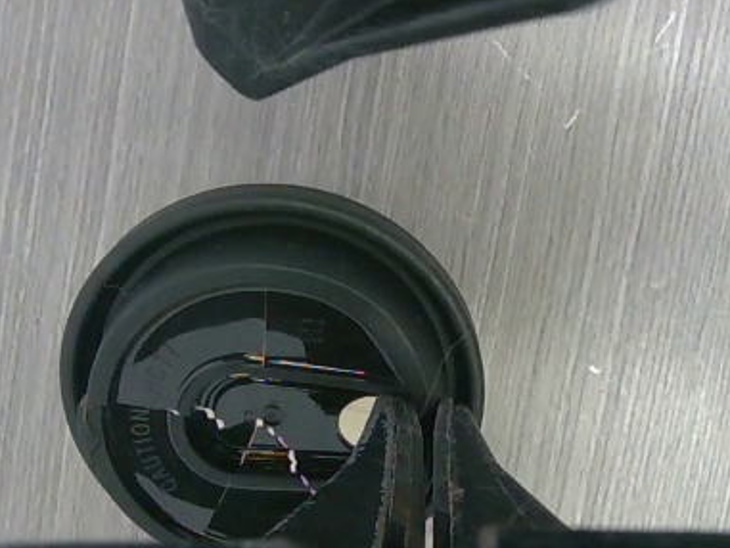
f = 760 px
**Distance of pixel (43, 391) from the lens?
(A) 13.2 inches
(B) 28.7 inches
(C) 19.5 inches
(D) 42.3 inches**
(A)

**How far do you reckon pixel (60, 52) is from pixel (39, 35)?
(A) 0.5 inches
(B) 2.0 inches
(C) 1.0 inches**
(A)

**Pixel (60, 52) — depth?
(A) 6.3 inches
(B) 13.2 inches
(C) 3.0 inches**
(B)

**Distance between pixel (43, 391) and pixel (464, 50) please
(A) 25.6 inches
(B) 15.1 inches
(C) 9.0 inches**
(C)

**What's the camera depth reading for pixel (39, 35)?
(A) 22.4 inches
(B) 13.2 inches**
(B)

